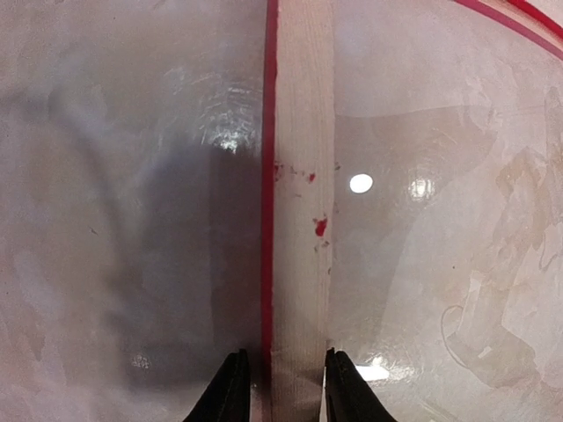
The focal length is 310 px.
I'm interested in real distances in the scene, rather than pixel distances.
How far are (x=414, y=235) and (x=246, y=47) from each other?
0.084m

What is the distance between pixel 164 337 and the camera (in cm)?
9.0

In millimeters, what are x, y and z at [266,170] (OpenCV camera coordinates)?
(-5, -12, 89)

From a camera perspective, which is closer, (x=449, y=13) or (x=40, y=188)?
(x=40, y=188)

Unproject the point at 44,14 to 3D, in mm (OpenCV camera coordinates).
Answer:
(-83, -69, 70)

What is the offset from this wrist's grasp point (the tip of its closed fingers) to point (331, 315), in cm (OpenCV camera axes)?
(1.5, -1.6, 0.6)

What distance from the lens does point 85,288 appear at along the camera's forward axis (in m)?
0.083

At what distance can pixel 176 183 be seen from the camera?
0.284 feet

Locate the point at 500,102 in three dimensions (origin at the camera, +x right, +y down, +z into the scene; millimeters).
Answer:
(96, -48, 108)

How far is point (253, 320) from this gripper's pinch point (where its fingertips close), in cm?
1.9

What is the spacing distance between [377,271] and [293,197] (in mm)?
43

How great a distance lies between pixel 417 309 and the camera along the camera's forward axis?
0.107 metres

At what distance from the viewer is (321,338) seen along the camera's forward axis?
3.29 inches

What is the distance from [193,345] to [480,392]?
0.492 ft

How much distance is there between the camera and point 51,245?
0.080 meters

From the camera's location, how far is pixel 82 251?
8.2cm

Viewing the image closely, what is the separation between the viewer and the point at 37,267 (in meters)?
0.079

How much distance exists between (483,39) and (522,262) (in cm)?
10.7

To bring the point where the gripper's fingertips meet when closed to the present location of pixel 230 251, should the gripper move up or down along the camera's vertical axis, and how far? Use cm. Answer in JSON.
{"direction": "up", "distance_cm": 3.9}

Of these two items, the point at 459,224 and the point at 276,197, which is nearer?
the point at 276,197

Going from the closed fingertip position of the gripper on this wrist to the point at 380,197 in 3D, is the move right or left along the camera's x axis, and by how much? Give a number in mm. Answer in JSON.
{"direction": "right", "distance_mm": 31}

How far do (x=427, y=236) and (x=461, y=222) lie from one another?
0.018 metres

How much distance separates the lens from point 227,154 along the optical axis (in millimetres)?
89
